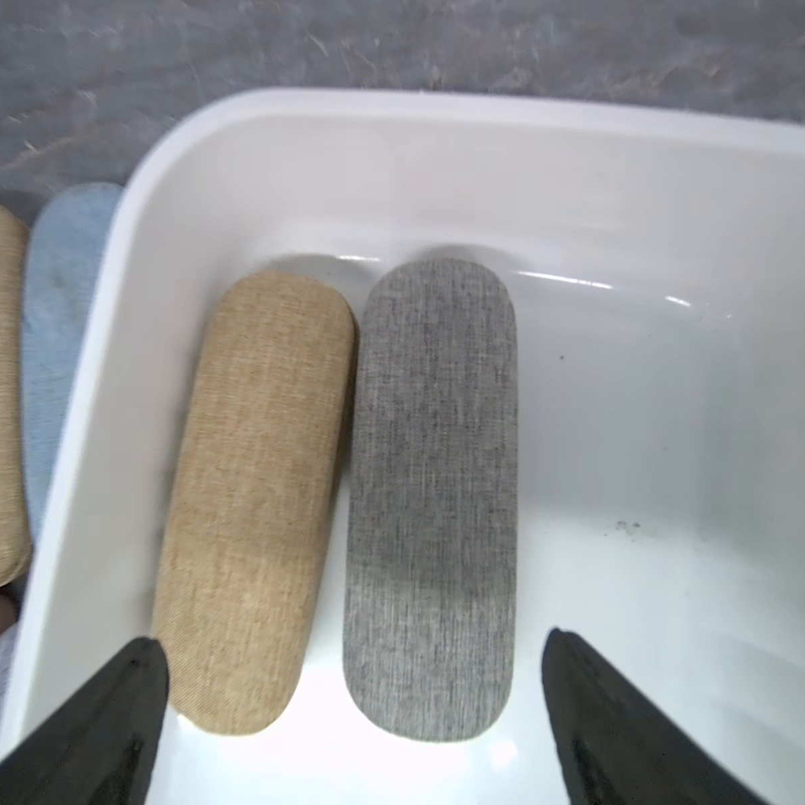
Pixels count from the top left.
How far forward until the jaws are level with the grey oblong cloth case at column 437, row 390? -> Around 80 mm forward.
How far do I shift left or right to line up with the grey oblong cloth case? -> My estimate is 27 mm right.
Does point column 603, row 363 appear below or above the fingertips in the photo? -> Point column 603, row 363 appears above the fingertips in the photo.
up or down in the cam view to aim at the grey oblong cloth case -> It has to go up to point at the grey oblong cloth case.
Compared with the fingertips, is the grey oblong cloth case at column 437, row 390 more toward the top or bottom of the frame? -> The grey oblong cloth case at column 437, row 390 is nearer the top of the frame than the fingertips.
